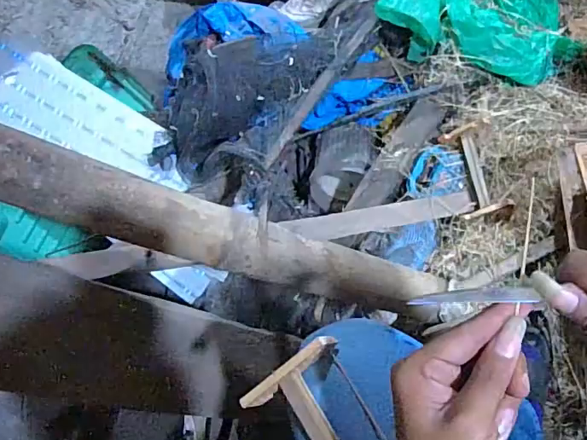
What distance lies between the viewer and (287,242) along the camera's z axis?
2.335 feet

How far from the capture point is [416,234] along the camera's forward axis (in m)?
0.930

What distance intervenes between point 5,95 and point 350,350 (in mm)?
869

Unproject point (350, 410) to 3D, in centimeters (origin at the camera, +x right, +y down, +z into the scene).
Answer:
(4.2, 15.1, 39.8)

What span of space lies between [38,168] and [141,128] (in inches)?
19.81

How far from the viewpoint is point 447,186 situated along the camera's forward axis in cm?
91.4

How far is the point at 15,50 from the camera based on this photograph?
918 mm

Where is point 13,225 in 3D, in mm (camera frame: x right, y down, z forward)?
(-570, -5, 952)

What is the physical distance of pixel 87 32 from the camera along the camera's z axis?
3.559 feet

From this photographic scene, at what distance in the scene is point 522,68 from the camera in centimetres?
84.7

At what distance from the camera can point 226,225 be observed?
66.6 centimetres

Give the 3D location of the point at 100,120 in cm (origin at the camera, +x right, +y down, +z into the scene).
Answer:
(-39.5, -20.3, 100.1)

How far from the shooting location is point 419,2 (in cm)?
89.3

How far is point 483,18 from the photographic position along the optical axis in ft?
2.812
